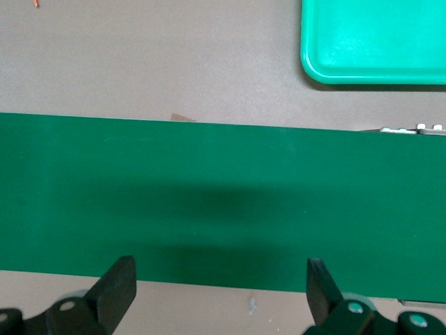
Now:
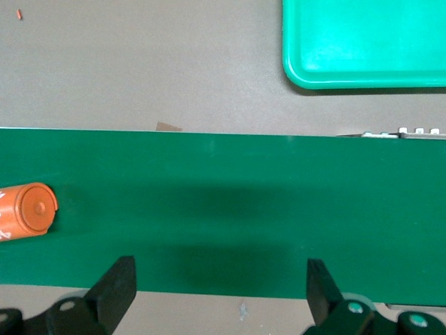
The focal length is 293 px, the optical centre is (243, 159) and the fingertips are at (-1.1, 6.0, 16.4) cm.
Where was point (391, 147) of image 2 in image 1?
[407, 143]
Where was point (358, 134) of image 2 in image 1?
[376, 129]
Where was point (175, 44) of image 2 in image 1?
[192, 36]
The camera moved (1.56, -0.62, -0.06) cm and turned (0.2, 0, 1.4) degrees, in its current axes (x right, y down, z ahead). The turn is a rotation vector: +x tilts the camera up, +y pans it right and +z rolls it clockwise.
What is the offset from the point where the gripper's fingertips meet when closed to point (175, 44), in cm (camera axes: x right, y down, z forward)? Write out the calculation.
Same point in image 1: (192, 36)
Lens distortion: small, but the parallax is too slight for a reliable depth
Depth ≈ 32.2 cm
Right of the camera = (x - centre x) · depth / focal length = (175 - 243) · 32.2 / 293 = -7.5 cm
Down from the camera = (y - centre y) · depth / focal length = (44 - 159) · 32.2 / 293 = -12.6 cm
Offset = (right, down, depth) - fingertips = (-7.5, -12.6, 32.2) - (-1.1, 6.0, 16.4) = (-6.4, -18.6, 15.8) cm
If I closed now, would that point be between the fingertips? no
